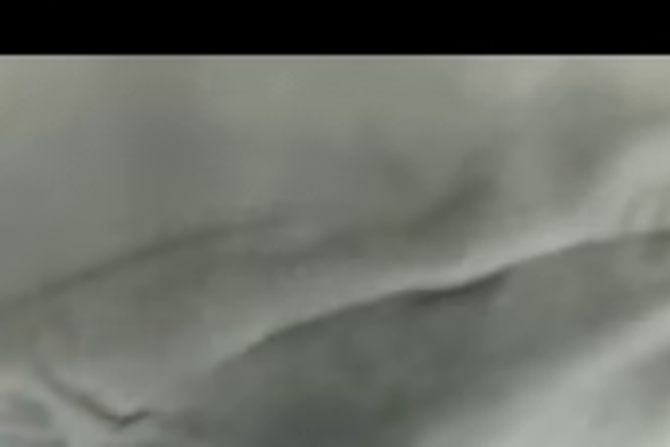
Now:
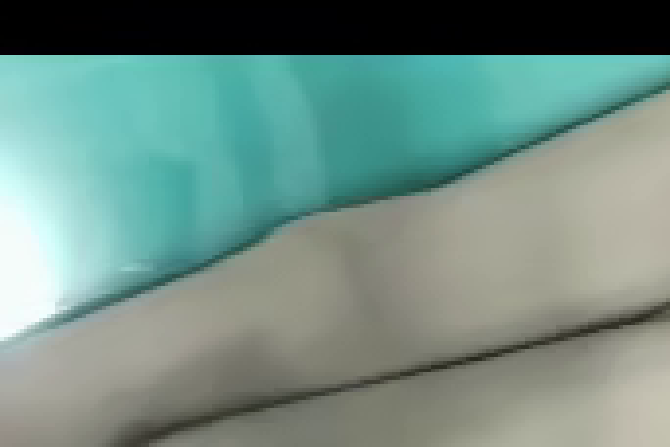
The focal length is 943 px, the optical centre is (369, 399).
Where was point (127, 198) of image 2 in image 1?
out of view
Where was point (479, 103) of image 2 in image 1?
out of view
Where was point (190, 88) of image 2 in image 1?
out of view
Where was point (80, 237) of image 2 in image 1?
out of view
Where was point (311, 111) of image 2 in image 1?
out of view
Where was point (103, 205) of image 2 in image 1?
out of view
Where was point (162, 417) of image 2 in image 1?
out of view
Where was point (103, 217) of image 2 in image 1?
out of view
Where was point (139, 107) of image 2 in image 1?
out of view
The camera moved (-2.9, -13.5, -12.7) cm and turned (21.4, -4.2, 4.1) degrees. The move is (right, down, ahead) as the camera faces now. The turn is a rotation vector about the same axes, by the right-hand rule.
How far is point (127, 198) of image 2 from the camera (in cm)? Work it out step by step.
Match in image 1: out of view, so can't triangulate
Depth ~ 22.4 cm
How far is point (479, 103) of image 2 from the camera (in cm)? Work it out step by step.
Match in image 1: out of view, so can't triangulate
Depth ~ 23.9 cm
